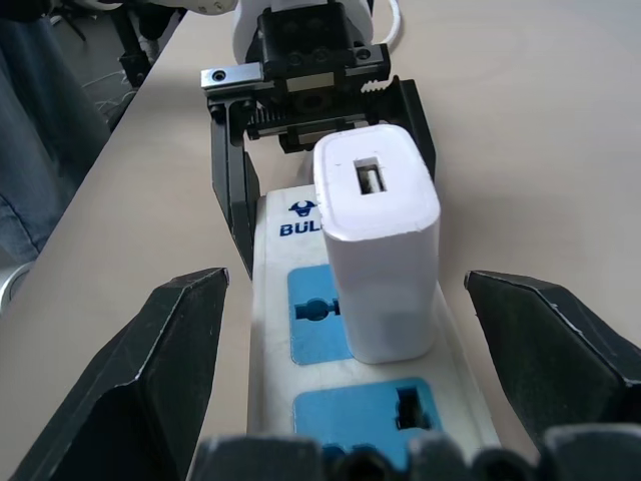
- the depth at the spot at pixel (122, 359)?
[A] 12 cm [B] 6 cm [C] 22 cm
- B
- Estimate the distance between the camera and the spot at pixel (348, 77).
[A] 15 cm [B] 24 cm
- A
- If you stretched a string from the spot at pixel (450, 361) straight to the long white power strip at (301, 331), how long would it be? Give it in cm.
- 4 cm
